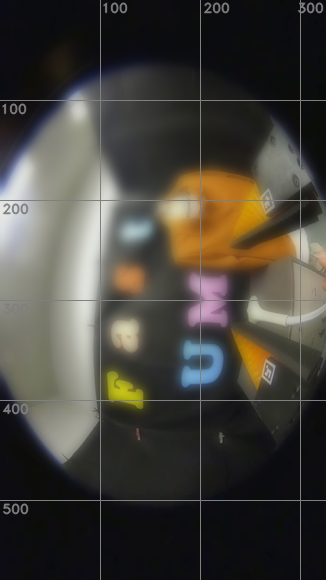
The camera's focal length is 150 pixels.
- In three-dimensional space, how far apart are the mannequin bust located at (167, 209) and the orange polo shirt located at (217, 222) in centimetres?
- 21.9 centimetres
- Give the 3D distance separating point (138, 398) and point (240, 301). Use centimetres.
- 101.8 centimetres
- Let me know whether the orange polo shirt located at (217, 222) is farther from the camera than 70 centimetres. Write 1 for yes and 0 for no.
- 0
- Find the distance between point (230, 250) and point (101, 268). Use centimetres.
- 105.5 centimetres
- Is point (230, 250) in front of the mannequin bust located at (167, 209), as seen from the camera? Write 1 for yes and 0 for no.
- 1
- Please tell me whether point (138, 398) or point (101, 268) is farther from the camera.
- point (101, 268)
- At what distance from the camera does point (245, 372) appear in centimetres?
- 50.5 centimetres
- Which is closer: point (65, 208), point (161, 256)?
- point (161, 256)
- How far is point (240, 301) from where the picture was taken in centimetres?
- 89.2 centimetres
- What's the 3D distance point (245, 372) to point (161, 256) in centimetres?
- 91.8 centimetres
